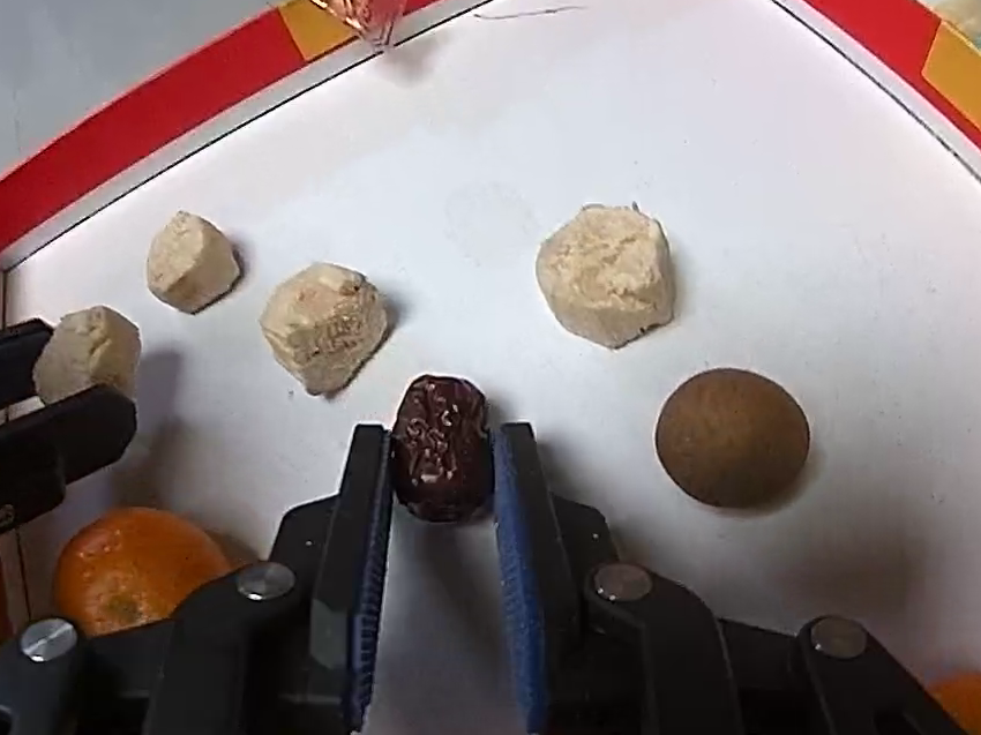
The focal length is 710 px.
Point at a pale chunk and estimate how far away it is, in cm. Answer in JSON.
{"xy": [191, 267], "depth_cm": 16.0}
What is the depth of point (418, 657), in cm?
11.3
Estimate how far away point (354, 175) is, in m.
0.184
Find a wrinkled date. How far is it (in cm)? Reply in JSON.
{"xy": [441, 428], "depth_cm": 12.0}
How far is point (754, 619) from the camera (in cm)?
10.3
